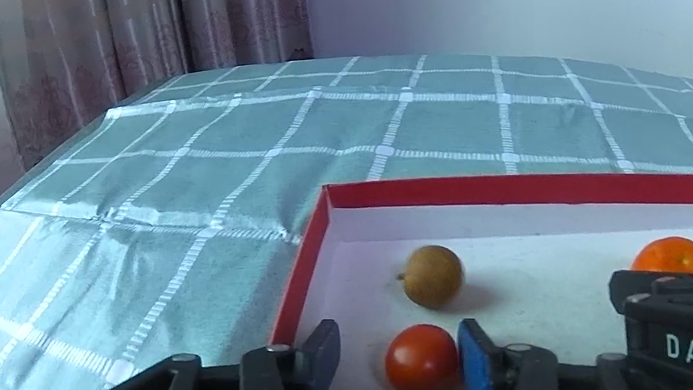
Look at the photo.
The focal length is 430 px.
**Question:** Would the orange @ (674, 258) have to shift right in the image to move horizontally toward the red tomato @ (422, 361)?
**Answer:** no

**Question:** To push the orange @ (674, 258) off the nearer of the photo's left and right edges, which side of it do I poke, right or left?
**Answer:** left

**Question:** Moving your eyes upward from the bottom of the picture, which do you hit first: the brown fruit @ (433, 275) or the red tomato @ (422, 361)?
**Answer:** the red tomato

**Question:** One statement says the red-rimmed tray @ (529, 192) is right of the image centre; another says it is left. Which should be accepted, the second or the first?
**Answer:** the first

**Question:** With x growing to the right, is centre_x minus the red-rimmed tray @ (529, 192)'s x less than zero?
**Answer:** yes

